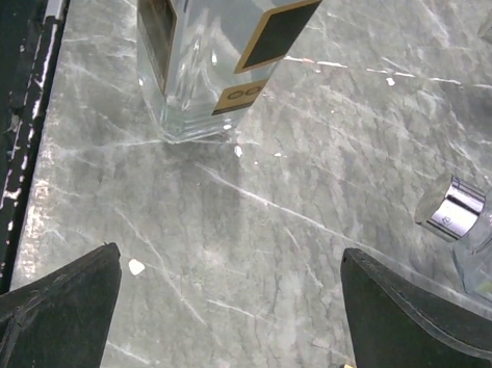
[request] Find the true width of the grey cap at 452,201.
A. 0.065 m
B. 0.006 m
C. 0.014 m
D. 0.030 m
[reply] D.
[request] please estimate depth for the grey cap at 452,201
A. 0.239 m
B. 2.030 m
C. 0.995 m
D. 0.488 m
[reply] A.
